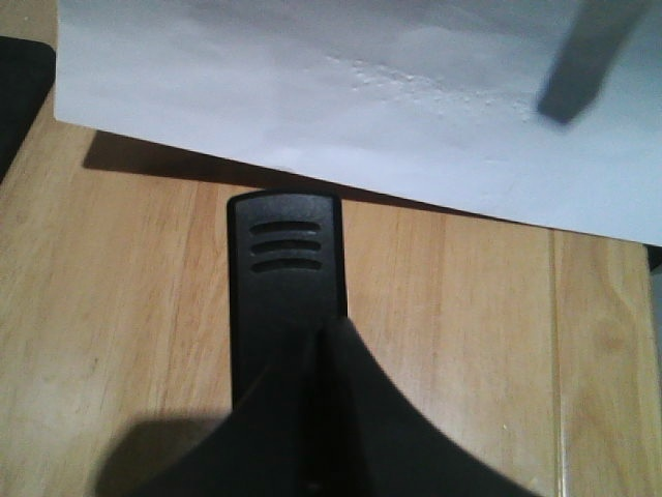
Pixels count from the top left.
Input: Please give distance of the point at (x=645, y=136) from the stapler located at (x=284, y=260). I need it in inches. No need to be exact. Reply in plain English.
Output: About 7 inches.
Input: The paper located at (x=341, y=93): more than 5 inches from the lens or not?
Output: Yes
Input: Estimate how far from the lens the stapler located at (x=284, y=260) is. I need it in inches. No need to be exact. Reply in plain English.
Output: Estimated at 5 inches.
